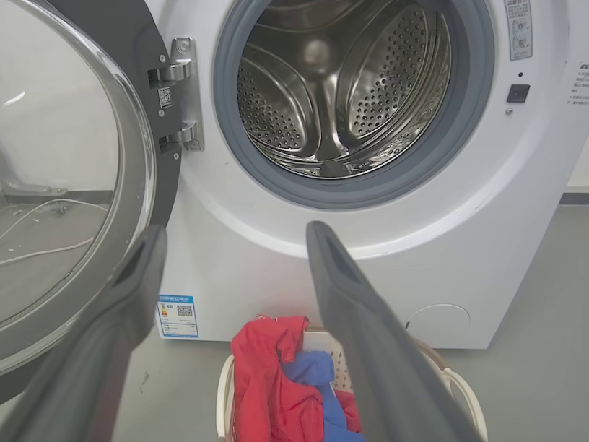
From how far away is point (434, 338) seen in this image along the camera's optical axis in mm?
672

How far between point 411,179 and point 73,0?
0.444m

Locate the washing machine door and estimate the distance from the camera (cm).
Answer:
[111,17], 29.7 cm

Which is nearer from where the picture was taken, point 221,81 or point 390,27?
point 221,81

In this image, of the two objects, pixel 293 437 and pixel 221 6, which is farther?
pixel 293 437

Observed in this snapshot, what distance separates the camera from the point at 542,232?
1.798ft

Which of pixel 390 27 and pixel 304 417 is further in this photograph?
pixel 390 27

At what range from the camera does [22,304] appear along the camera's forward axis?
297mm

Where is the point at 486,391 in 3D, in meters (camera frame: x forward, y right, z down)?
(0.653, 0.330, 0.295)

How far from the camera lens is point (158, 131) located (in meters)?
0.381

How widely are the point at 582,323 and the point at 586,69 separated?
597 millimetres

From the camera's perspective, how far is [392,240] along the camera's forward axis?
1.855 ft

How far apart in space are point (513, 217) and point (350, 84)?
0.443m

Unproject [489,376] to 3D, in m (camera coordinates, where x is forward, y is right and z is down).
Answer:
(0.679, 0.349, 0.281)

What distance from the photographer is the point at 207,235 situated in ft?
1.740

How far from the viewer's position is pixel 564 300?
853mm

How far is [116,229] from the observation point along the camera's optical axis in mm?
350

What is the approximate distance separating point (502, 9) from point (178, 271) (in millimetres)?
556
